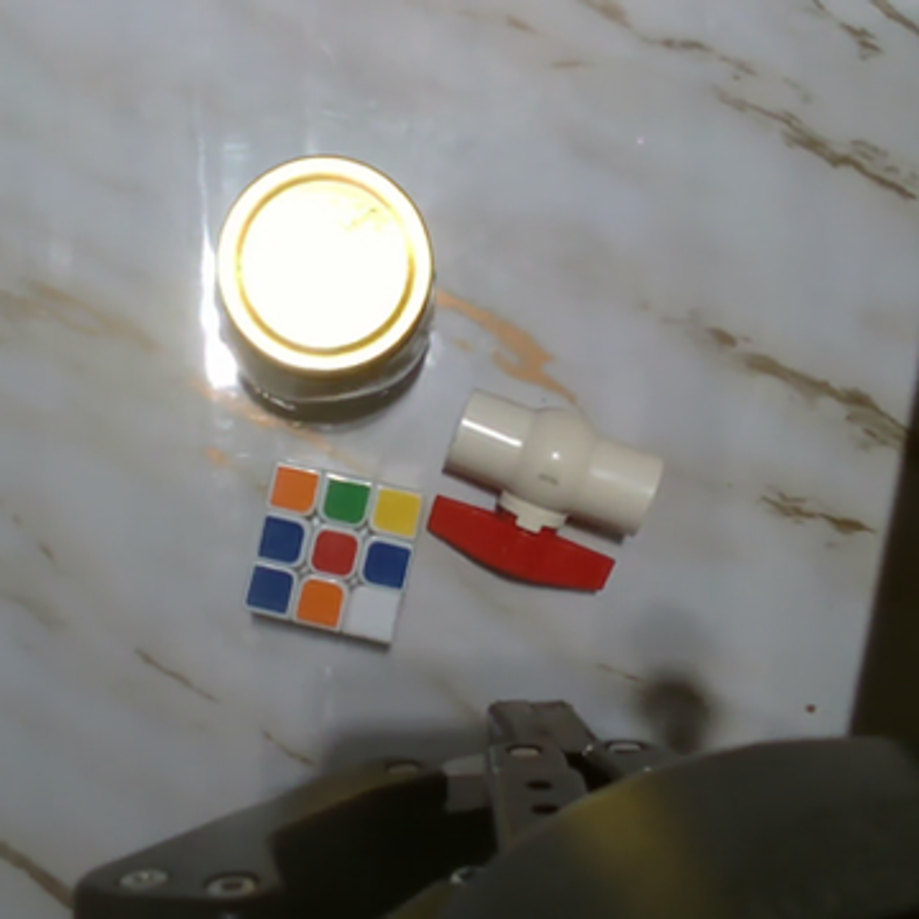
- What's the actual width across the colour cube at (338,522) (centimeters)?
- About 5.2 cm.
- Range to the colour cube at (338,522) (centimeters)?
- It's about 40.5 cm away.
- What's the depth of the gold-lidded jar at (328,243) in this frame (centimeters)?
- Depth: 37.4 cm.
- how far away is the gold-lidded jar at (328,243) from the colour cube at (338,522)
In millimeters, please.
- Just about 97 mm.
